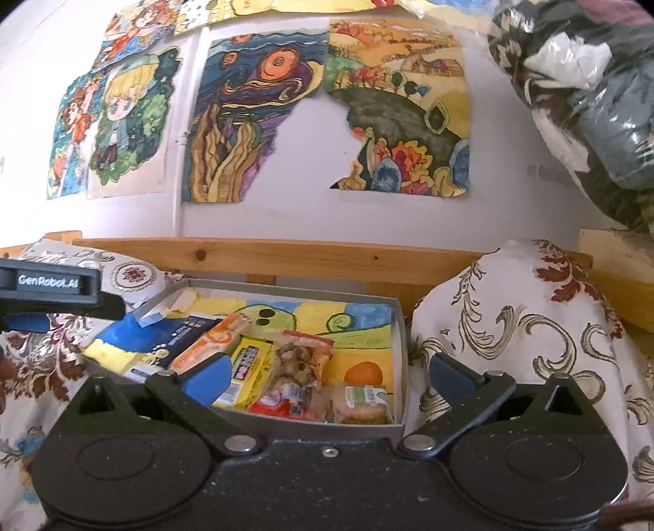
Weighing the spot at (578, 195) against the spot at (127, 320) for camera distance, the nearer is the spot at (127, 320).
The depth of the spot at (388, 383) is 288 millimeters.
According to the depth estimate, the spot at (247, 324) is 356 millimeters from the camera.
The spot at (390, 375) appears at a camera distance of 304 millimeters.
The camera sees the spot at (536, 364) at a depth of 193 millimeters.
